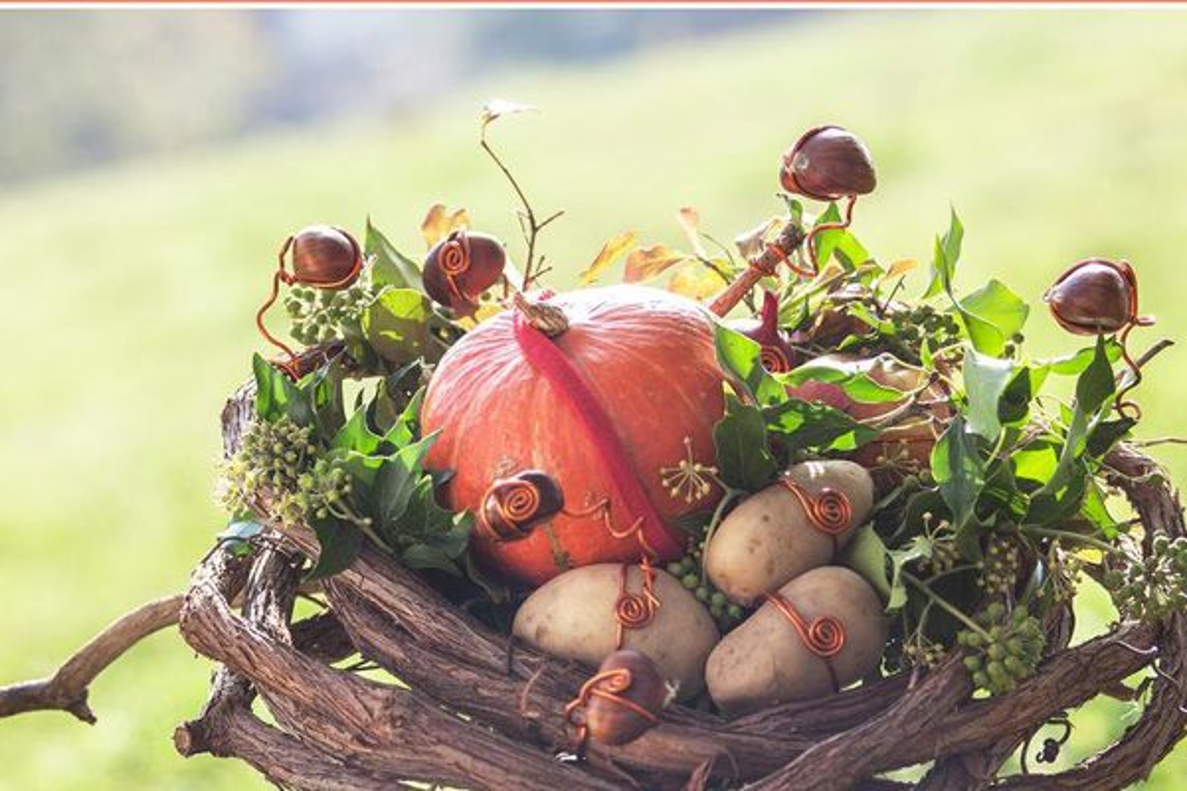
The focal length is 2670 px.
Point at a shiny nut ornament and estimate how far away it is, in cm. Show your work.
Location: (311, 269)
Opposite edges: (270, 343), (339, 228)
Span in pixels = √((339 − 270)² + (343 − 228)²) = 134 px
Actual span ≈ 5.5 cm
Depth = focal length × actual span ÷ span in pixels = 2670 × 5.5 ÷ 134 = 109.6 cm
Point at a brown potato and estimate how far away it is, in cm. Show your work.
Location: (596, 623)
Opposite edges: (523, 604), (717, 641)
Span in pixels = √((717 − 523)² + (641 − 604)²) = 197 px
Actual span ≈ 7.4 cm
Depth = focal length × actual span ÷ span in pixels = 2670 × 7.4 ÷ 197 = 100.3 cm
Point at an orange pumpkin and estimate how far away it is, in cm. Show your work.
Location: (580, 430)
Opposite edges: (454, 509), (711, 339)
Span in pixels = √((711 − 454)² + (509 − 339)²) = 308 px
Actual span ≈ 12.0 cm
Depth = focal length × actual span ÷ span in pixels = 2670 × 12.0 ÷ 308 = 104.0 cm
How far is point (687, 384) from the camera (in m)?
1.05
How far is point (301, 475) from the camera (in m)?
1.02
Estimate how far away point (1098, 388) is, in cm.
99.6
